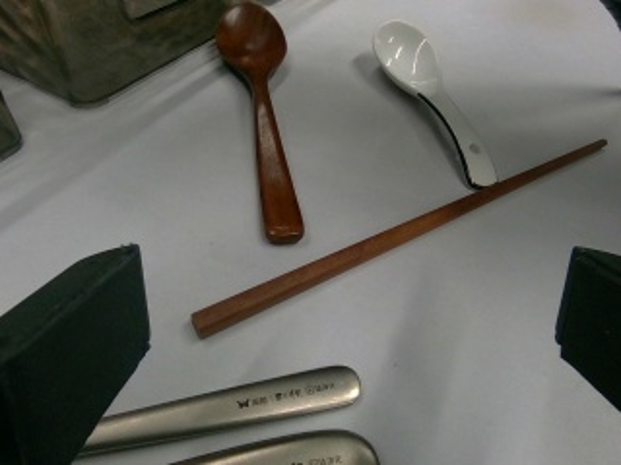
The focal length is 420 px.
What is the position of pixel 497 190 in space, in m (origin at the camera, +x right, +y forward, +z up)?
(0.090, 0.202, 0.020)

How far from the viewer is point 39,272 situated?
0.480 feet

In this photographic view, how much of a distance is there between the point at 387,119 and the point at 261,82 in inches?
2.85

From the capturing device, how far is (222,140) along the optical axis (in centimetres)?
20.5

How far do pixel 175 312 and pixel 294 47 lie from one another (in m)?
0.203

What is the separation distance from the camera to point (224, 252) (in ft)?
0.532

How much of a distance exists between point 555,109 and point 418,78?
9.7 cm

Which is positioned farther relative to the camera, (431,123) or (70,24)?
(431,123)

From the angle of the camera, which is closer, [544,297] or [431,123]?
[544,297]

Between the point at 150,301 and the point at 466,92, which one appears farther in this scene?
the point at 466,92

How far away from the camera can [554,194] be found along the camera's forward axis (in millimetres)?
213

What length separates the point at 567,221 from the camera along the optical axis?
20.0 centimetres

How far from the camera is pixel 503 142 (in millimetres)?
237

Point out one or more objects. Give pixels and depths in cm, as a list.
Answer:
- wooden spoon (266, 146): 19.5 cm
- white ceramic spoon (431, 92): 24.0 cm

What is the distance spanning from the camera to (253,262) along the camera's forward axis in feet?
0.528

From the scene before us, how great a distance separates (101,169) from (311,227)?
0.309 feet

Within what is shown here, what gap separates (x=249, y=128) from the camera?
8.42 inches

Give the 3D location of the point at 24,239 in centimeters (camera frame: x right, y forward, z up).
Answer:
(-10.5, 15.4, -0.2)
